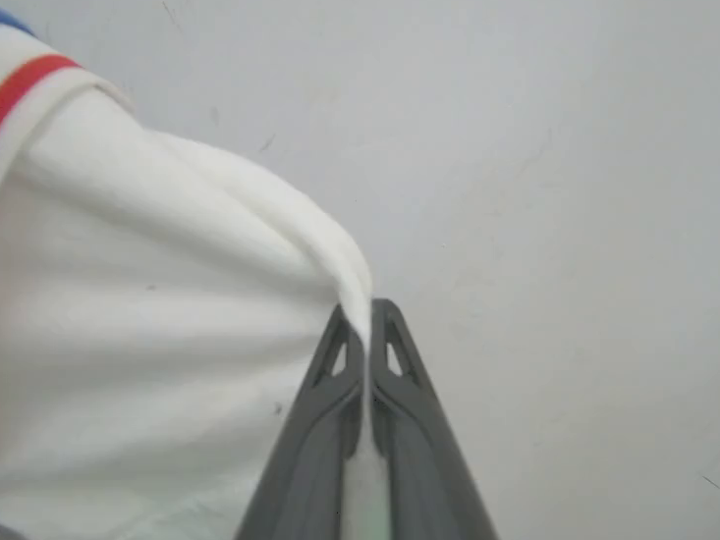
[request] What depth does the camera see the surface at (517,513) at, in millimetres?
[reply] 661 millimetres or so.
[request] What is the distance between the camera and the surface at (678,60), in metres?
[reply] It's roughly 0.43 metres from the lens.
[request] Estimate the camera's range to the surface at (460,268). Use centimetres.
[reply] Estimated at 54 centimetres.
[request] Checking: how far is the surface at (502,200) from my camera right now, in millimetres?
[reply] It's roughly 506 millimetres from the lens.
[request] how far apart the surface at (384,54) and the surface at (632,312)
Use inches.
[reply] Somewhere around 15 inches.
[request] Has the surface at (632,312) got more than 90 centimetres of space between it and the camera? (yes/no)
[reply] No.
